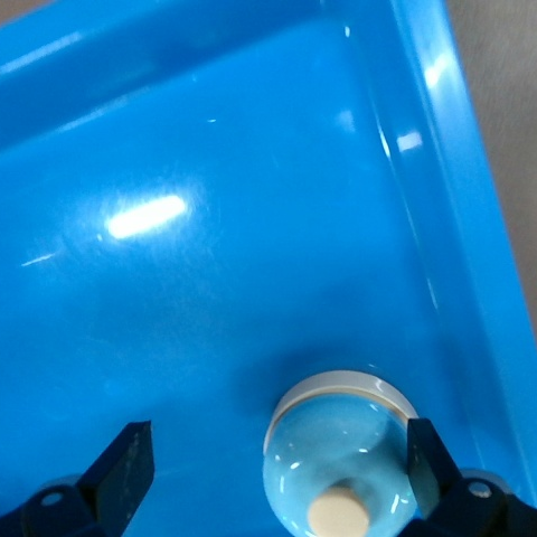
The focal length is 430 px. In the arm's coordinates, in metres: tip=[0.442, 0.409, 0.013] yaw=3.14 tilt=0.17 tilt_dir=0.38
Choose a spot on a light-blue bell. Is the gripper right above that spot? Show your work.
Light-blue bell: at (339, 459)
Spot straight below the gripper: (279, 427)
Gap right in the picture ≈ 0.024 m
Gap up in the picture ≈ 0.001 m
Picture right, in the arm's axes = (cos(yaw), sin(yaw)) = (cos(3.14), sin(3.14)) = (-1.000, 0.002)
Picture up, in the arm's axes = (-sin(yaw), cos(yaw)) = (-0.002, -1.000)
Move = gap right × picture right + gap up × picture up = 0.024 × (-1.000, 0.002) + 0.001 × (-0.002, -1.000) = (-0.024, -0.001) m
New position = tip + move = (0.442, 0.409) + (-0.024, -0.001) = (0.418, 0.408) m
Length of the move = √((-0.024)² + (-0.001)²) = 0.024 m
Lined up (within 0.02 m)? 0.024 ≥ 0.02, so no
